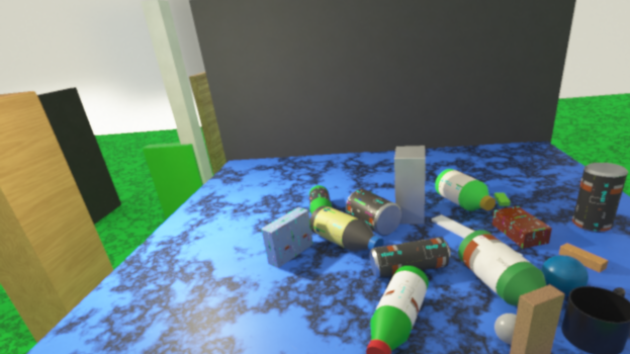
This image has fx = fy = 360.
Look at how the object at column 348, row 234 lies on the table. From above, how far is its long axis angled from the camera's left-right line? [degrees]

50

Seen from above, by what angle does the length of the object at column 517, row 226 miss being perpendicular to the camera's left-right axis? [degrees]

6

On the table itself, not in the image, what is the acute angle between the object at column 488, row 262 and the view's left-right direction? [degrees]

78

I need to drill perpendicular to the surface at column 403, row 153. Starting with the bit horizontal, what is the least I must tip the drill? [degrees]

89

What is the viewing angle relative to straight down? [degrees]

69

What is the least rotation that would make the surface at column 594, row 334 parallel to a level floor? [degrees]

90

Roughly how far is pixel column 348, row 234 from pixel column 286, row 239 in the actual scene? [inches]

5

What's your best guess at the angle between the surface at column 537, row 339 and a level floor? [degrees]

90

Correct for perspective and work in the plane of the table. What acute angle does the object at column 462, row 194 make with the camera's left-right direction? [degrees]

71

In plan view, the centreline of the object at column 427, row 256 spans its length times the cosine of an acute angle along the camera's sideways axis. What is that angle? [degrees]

7

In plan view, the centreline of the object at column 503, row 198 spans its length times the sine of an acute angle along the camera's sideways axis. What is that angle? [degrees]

13

